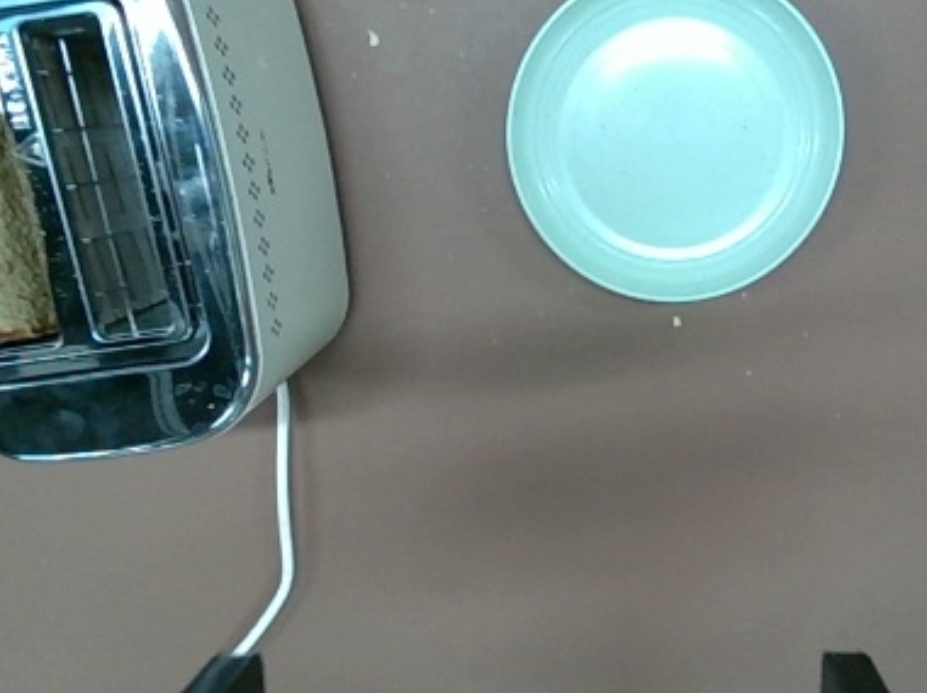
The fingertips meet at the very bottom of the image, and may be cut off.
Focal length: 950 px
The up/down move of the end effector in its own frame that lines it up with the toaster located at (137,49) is 0.15 meters up.
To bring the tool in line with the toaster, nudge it left.
